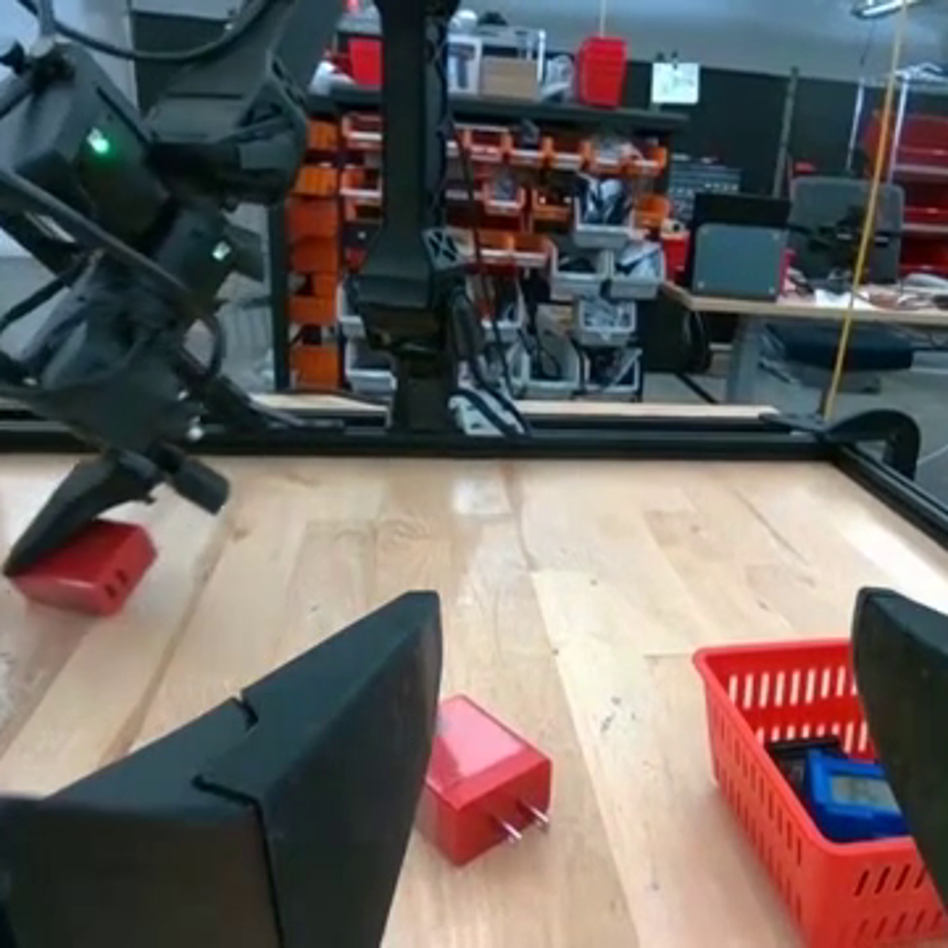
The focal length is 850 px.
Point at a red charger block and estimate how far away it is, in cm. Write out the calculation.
Pixel: (485, 801)
Opposite edges: (474, 857), (500, 725)
Size in the image = sqrt((500 - 474)^2 + (857 - 725)^2) = 135 px
Actual size: about 4.9 cm
Depth = focal length * actual size / size in the image = 850 * 4.9 / 135 = 30.9 cm
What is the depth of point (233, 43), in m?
0.47
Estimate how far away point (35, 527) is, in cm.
45.2
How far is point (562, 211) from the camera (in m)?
2.26
